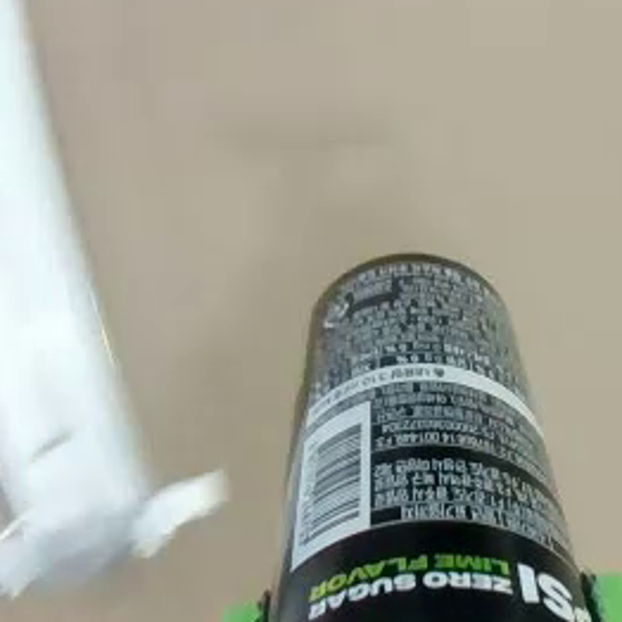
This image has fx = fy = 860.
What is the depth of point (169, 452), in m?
0.426
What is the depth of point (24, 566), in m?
0.422
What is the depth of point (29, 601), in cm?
43.1
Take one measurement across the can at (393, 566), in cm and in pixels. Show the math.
Real span ≈ 4.6 cm
Opposite edges: (280, 575), (571, 553)
Span in pixels = sqrt((571 - 280)^2 + (575 - 553)^2) = 292 px
